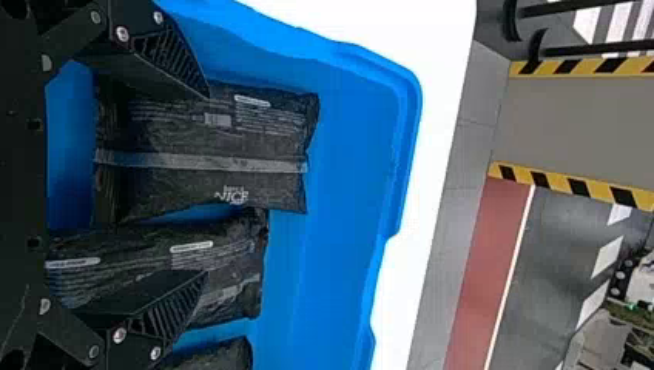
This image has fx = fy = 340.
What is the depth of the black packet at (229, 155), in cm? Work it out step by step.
Actual span ≈ 12.2 cm
Edges: (96, 150), (306, 159)
Apparent span = sqrt((306 - 96)^2 + (159 - 150)^2) = 210 px
Distance = focal length * actual span / apparent span = 340 * 12.2 / 210 = 19.8 cm
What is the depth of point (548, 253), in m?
3.580
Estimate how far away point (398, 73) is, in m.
0.217
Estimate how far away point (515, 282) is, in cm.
311.2
